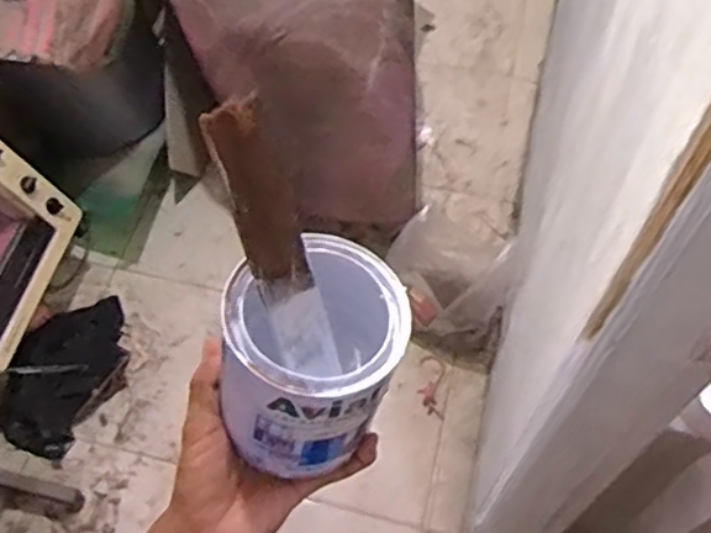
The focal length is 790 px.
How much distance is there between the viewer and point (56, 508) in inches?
62.03

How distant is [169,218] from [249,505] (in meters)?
1.549

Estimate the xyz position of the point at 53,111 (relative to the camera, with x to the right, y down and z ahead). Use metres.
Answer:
(-0.735, -0.377, 1.885)

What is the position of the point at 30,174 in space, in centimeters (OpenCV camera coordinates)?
(-69.6, -19.7, 165.5)

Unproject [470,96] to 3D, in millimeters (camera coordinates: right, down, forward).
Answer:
(316, -466, 2179)

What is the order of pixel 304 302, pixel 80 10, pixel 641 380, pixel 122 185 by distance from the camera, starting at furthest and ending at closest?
1. pixel 122 185
2. pixel 80 10
3. pixel 641 380
4. pixel 304 302

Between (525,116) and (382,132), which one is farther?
(525,116)

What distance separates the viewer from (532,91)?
2154mm

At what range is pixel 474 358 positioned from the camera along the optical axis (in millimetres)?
1768

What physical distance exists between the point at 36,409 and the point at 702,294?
56.57 inches

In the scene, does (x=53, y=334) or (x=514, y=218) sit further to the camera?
(x=514, y=218)

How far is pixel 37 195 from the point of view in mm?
1664

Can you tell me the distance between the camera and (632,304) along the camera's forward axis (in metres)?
0.665

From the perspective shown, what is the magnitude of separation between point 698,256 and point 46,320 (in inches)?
61.87

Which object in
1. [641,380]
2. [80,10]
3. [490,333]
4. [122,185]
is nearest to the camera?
[641,380]

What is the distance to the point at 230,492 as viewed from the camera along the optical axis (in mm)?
493

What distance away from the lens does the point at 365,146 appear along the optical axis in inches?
66.04

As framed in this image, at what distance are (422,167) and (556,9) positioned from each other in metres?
0.673

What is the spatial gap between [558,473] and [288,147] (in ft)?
2.962

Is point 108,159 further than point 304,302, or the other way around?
point 108,159

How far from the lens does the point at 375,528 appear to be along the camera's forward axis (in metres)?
1.574

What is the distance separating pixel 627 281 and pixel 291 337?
332 millimetres

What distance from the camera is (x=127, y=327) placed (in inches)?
71.61
